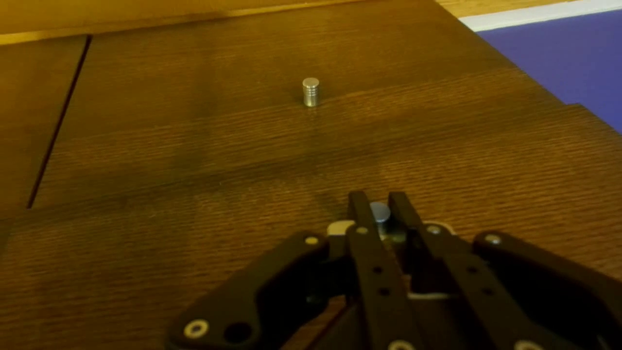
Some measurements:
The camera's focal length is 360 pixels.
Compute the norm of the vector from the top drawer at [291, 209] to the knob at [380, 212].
6 cm.
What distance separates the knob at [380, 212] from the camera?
15 cm.
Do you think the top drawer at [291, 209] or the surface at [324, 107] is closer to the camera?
The top drawer at [291, 209].
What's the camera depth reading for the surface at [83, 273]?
17 cm.
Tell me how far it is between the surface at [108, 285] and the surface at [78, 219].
5 cm.
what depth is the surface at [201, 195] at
20 cm.
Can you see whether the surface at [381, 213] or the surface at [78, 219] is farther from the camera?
The surface at [78, 219].
